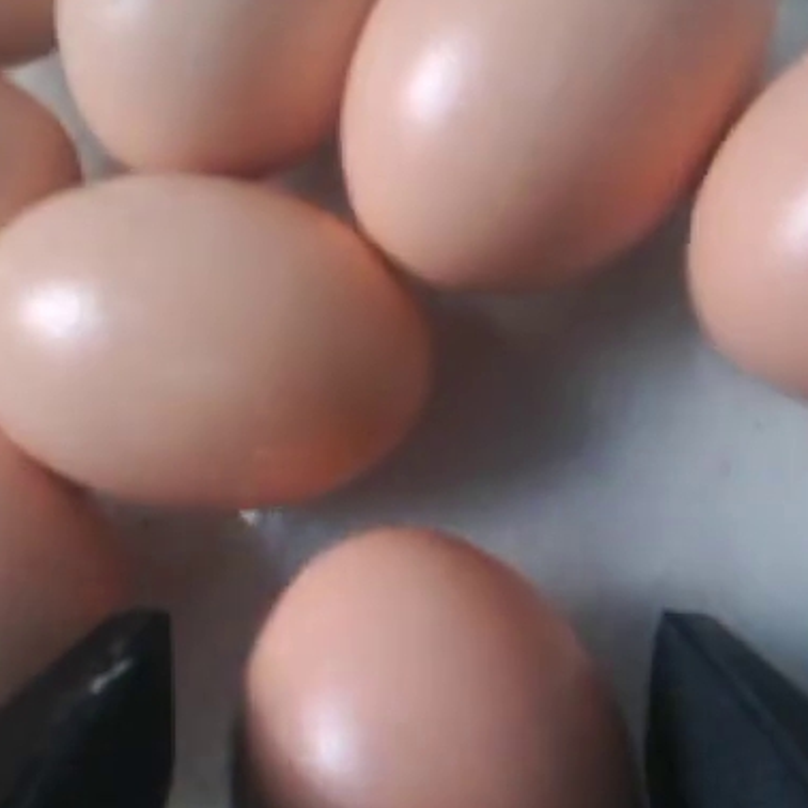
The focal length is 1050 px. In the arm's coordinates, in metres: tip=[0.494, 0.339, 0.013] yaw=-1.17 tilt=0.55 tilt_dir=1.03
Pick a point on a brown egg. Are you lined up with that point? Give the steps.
Brown egg: pixel (546, 84)
Going straight down, the gripper lands at: (417, 685)
Error right in the picture ≈ 0.017 m
Error up in the picture ≈ 0.064 m
Picture right, in the arm's axes = (cos(yaw), sin(yaw)) = (cos(-1.17), sin(-1.17)) = (0.390, -0.921)
Picture up, in the arm's axes = (-sin(yaw), cos(yaw)) = (0.921, 0.390)
Move = error right × picture right + error up × picture up = 0.017 × (0.390, -0.921) + 0.064 × (0.921, 0.390) = (0.066, 0.009) m
Goal = tip + move = (0.494, 0.339) + (0.066, 0.009) = (0.560, 0.348) m
Length of the move = √(0.066² + 0.009²) = 0.067 m
Lined up (within 0.02 m)? 0.067 ≥ 0.02, so no
